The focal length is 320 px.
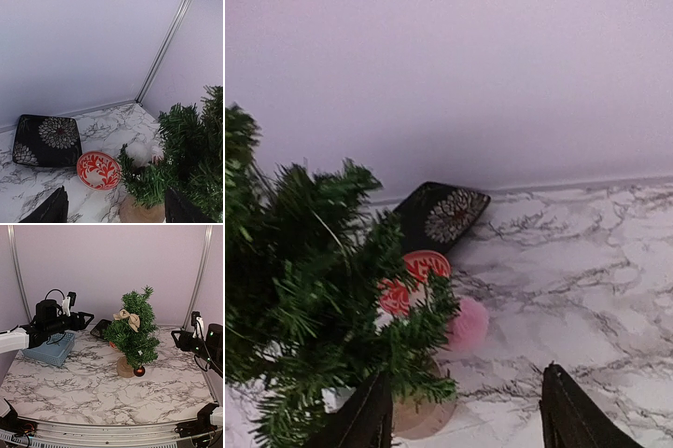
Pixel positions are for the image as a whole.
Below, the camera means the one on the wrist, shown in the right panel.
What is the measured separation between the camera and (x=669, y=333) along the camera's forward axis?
12.00 inches

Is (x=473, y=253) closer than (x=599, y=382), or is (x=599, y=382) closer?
(x=599, y=382)

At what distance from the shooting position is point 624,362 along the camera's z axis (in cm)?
30.6

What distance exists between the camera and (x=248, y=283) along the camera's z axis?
0.530 ft

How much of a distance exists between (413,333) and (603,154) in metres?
0.479

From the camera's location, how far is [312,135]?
71.6 cm

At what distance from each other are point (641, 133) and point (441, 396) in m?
0.507

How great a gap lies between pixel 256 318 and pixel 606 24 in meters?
0.533

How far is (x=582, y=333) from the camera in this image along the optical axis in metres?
0.356

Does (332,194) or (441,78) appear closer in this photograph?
(332,194)

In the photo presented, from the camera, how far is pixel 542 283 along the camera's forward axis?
433mm

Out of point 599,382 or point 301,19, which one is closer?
point 599,382

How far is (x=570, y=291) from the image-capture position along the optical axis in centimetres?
40.6

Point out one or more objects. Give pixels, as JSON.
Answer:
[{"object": "pink pom-pom", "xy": [468, 324]}]

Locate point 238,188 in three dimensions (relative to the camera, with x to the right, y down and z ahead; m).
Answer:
(-0.097, -0.016, 0.126)

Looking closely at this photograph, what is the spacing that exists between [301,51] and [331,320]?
60.3 centimetres

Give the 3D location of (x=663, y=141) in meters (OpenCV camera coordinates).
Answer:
(0.374, -0.144, 0.461)

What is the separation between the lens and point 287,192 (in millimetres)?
188
